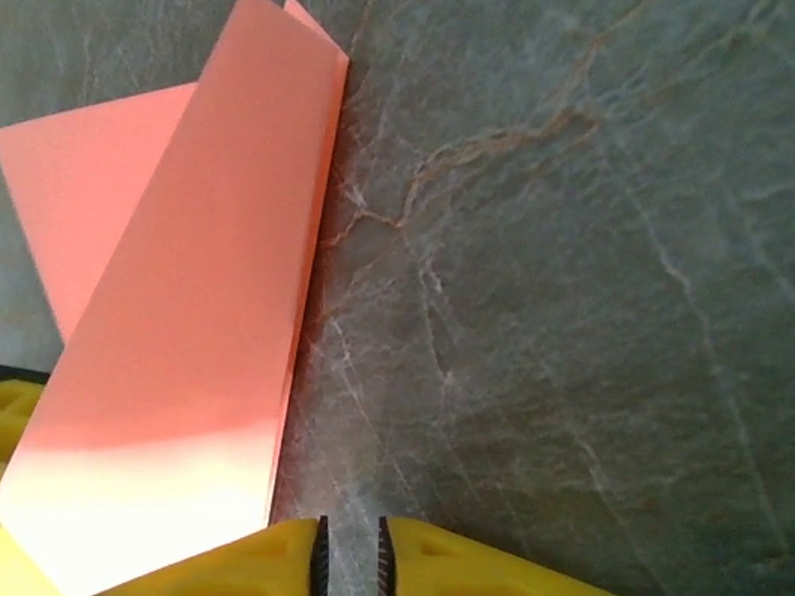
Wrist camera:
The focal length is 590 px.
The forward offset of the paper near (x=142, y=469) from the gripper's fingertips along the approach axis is 16 millimeters.
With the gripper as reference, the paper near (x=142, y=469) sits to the left.
